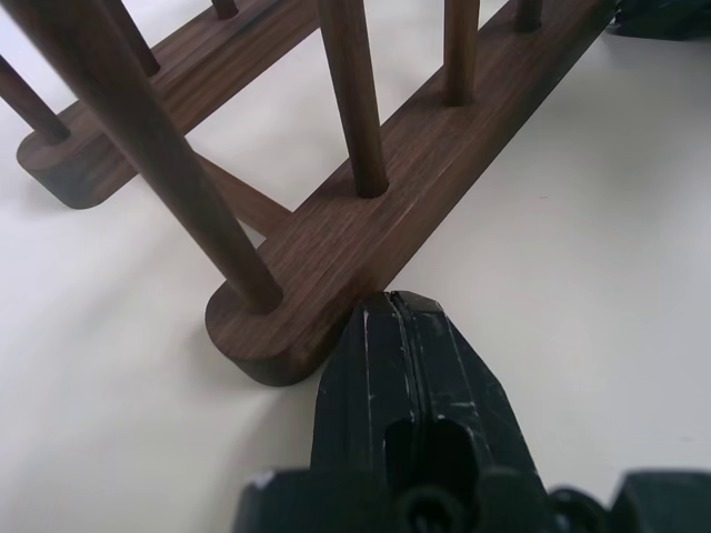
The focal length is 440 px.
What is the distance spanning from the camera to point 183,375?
0.104 m

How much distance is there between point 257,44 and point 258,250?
0.364 ft

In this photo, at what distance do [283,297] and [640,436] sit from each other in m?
0.077

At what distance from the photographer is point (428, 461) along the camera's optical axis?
0.063 meters

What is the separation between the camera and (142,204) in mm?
143

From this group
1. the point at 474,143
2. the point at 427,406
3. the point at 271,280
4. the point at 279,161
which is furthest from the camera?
the point at 279,161

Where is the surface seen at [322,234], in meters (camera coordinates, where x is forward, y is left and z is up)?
(0.100, 0.008, 0.008)

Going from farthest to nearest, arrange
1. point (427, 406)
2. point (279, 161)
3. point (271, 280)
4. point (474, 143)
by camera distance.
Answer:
1. point (279, 161)
2. point (474, 143)
3. point (271, 280)
4. point (427, 406)

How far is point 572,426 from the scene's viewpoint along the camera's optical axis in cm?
8.7

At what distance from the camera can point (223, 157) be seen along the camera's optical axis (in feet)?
0.498

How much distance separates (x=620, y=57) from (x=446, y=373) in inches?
5.34

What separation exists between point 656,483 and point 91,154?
16.2 cm

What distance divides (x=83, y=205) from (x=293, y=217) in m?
0.088

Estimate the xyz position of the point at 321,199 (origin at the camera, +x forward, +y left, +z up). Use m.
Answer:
(0.103, 0.008, 0.016)

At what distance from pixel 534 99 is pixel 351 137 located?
71 millimetres

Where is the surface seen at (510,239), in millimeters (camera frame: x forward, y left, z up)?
(112, -39, 8)

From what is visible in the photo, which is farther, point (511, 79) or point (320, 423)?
point (511, 79)

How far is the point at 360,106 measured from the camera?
87mm

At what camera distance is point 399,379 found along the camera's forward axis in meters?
0.066

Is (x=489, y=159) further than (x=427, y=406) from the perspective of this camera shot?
Yes

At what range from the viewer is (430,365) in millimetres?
69

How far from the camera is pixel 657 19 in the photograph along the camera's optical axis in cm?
14.0

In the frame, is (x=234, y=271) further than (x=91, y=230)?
No
